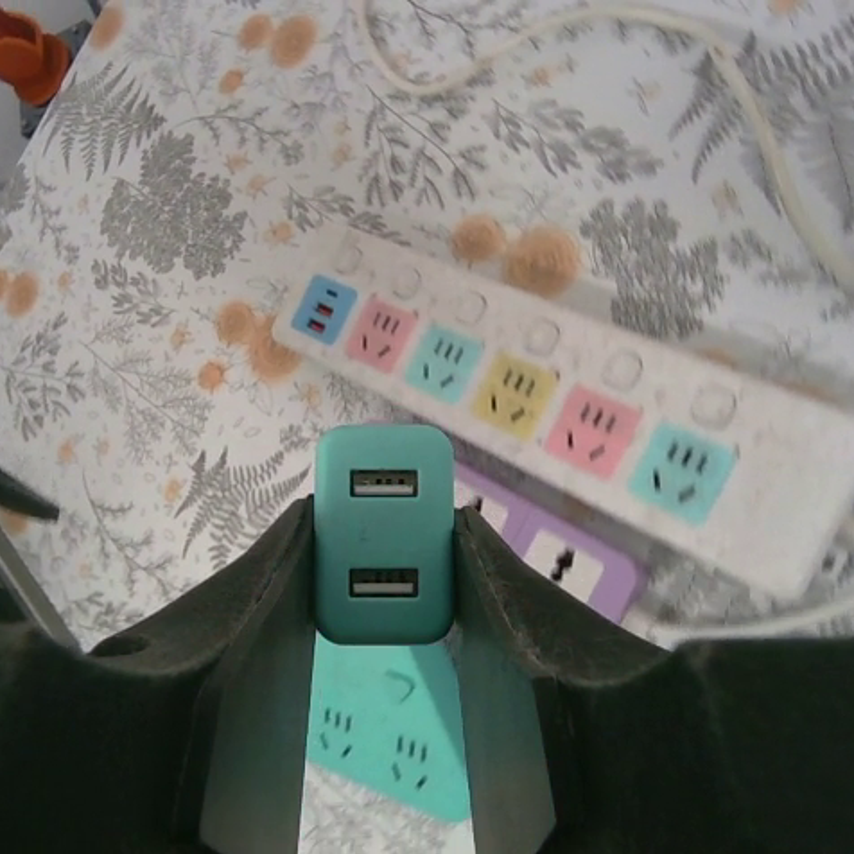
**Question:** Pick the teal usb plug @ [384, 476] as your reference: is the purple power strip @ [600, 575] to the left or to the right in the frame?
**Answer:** Right.

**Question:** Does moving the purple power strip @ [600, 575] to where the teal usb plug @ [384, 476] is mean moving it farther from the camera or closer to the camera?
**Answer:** Closer.

